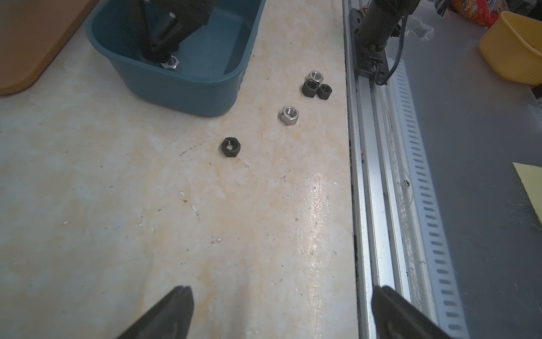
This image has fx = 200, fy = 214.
Need depth of the spot at pixel (285, 145) from the camera.

Approximately 268 millimeters

Pick the farther one: the spot at pixel (423, 164) or the spot at pixel (270, 187).

The spot at pixel (423, 164)

Using depth, how far is the spot at pixel (285, 145) from the spot at pixel (380, 279)?

Approximately 188 millimeters

Find the depth of the spot at pixel (380, 279).

Approximately 212 millimeters

